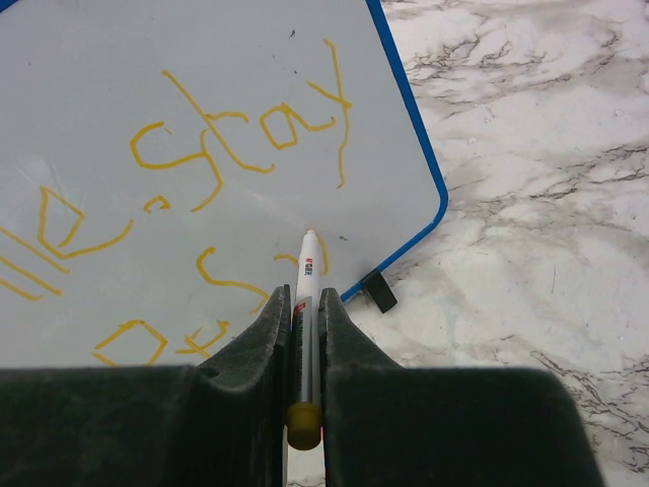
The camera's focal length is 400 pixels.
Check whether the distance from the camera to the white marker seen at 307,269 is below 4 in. Nope
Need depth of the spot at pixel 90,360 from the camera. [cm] 19.8 cm
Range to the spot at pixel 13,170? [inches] 5.7 in
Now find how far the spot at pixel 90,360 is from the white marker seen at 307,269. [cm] 12.3 cm
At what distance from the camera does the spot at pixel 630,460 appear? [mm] 207 mm
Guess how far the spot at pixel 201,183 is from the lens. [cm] 17.9 cm
